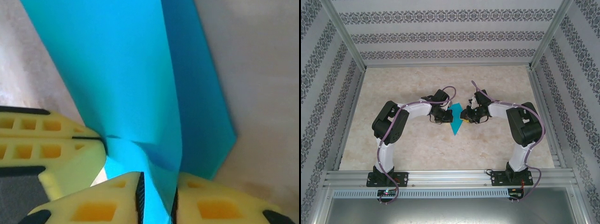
Distance between end-effector fingertips and the paper at pixel (118,55) in cm?
=> 5.3 centimeters away.
